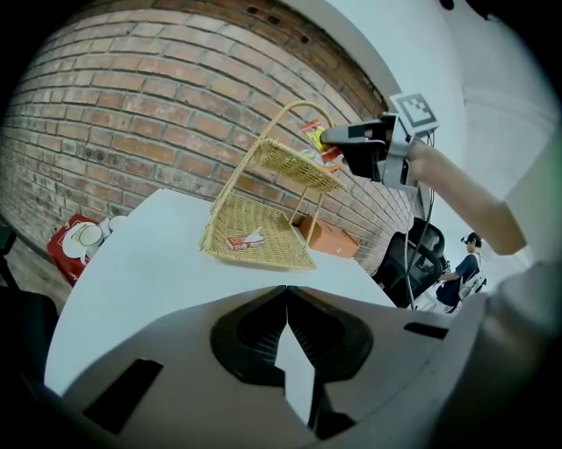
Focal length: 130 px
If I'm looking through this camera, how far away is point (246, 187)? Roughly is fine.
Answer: 42cm
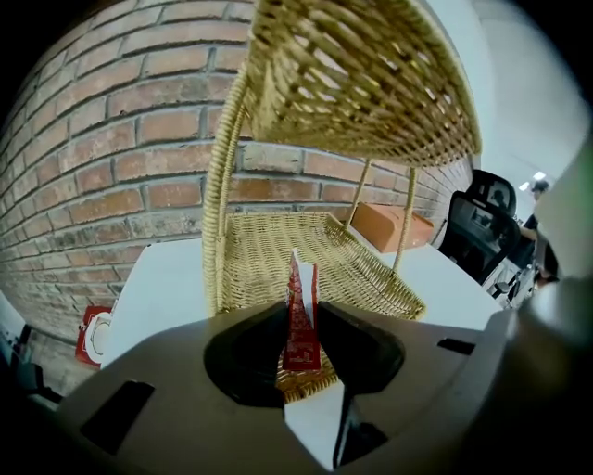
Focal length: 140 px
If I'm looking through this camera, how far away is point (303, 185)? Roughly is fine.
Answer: 30cm
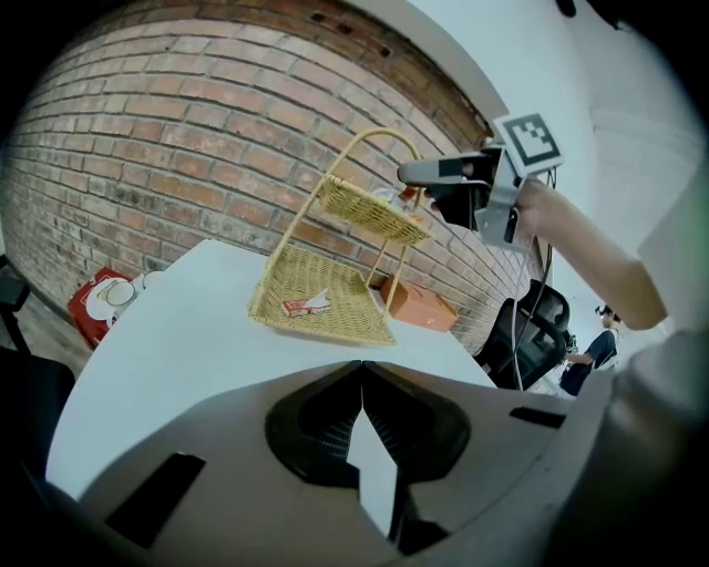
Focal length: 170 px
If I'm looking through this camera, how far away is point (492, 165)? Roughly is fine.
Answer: 13cm
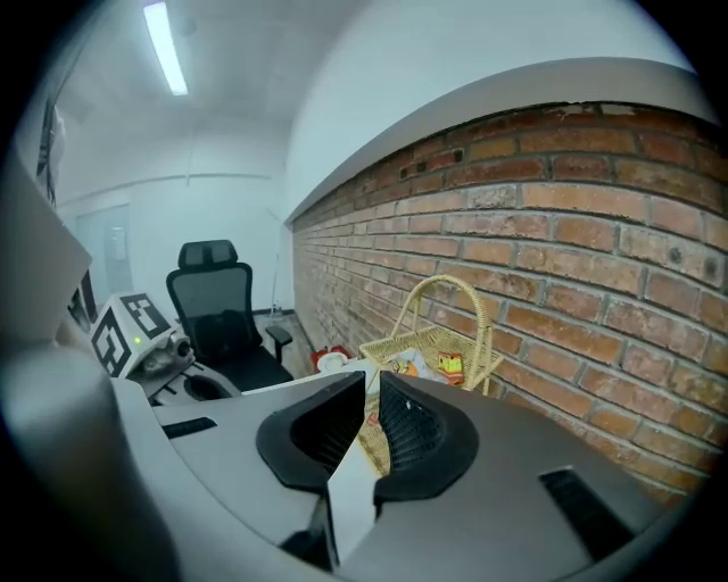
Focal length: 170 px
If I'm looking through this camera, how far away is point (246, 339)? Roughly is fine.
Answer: 93cm
